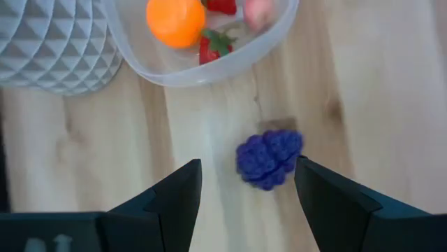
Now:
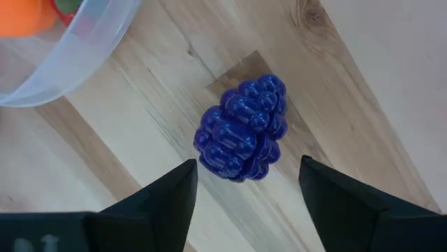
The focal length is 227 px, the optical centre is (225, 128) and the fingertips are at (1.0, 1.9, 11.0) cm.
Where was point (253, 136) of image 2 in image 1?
[275, 161]
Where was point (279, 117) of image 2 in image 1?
[294, 158]
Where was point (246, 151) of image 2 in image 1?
[268, 167]
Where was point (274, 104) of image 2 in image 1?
[295, 149]
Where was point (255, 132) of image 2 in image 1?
[278, 159]
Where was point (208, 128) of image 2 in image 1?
[250, 145]
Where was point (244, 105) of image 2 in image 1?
[278, 141]
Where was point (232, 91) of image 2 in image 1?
[272, 131]
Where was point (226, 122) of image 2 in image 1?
[263, 146]
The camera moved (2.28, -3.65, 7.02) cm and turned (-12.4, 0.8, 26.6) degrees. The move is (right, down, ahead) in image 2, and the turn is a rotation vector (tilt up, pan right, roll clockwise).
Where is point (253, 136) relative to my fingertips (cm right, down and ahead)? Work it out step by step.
Same point in image 1: (275, 161)
Lens distortion: small
Corrected for the turn = (275, 161) rotated by (12.4, -0.8, -26.6) degrees = (270, 88)
Shift in y = 88 − 136 = -48 px
Pixels from centre = 88 − 128 = -40 px
Depth = (focal length × move down − pixels from centre × move ahead) ÷ shift = (227 × (-3.65) − (-40) × 7.02) ÷ (-48) = (-828.55 − (-280.8)) ÷ (-48) = -547.75 ÷ (-48) = 11.4 cm
Right of the camera = (x − centre x) × depth ÷ focal length = (253 − 225) × 11.4 ÷ 227 = 1.4 cm
Down from the camera = (y − centre y) × depth ÷ focal length = (136 − 128) × 11.4 ÷ 227 = 0.4 cm
From the fingertips = (right, down, depth) − fingertips = (1.4, 0.4, 11.4) − (1.0, 1.9, 11.0) = (0.4, -1.5, 0.4) cm
Between the fingers? maybe
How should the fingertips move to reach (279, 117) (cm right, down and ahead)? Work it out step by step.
Same point in image 1: (294, 158)
Lens distortion: small
Corrected for the turn = (294, 158) rotated by (12.4, -0.8, -26.6) degrees = (286, 77)
Shift in y = 77 − 117 = -40 px
Pixels from centre = 77 − 128 = -51 px
Depth = (focal length × move down − pixels from centre × move ahead) ÷ shift = (227 × (-3.65) − (-51) × 7.02) ÷ (-40) = (-828.55 − (-358.02)) ÷ (-40) = -470.53 ÷ (-40) = 11.8 cm
Right of the camera = (x − centre x) × depth ÷ focal length = (279 − 225) × 11.8 ÷ 227 = 2.8 cm
Down from the camera = (y − centre y) × depth ÷ focal length = (117 − 128) × 11.8 ÷ 227 = -0.6 cm
From the fingertips = (right, down, depth) − fingertips = (2.8, -0.6, 11.8) − (1.0, 1.9, 11.0) = (1.8, -2.5, 0.8) cm
Between the fingers? no
